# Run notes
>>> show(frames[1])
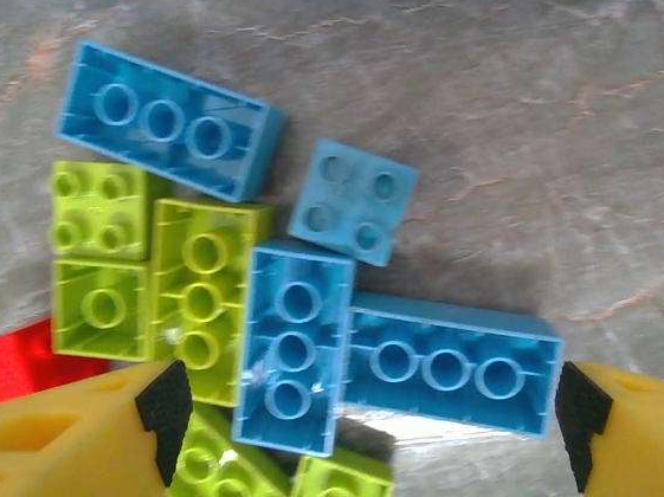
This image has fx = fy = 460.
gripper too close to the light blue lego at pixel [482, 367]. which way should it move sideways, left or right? left
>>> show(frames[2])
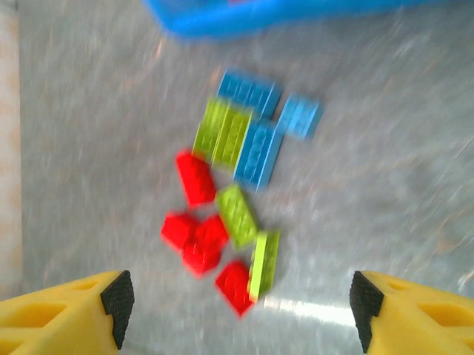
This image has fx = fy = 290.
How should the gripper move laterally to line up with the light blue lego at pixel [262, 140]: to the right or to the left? right
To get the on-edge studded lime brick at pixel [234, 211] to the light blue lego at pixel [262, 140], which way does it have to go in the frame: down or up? up
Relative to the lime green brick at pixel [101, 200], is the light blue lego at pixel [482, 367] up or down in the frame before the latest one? down
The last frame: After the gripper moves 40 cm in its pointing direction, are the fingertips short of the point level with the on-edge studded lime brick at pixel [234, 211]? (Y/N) N
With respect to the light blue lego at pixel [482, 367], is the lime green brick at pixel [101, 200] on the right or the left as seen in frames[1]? left
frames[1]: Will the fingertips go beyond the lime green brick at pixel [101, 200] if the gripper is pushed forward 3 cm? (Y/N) N
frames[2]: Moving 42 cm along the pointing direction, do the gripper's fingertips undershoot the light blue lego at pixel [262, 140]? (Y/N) N
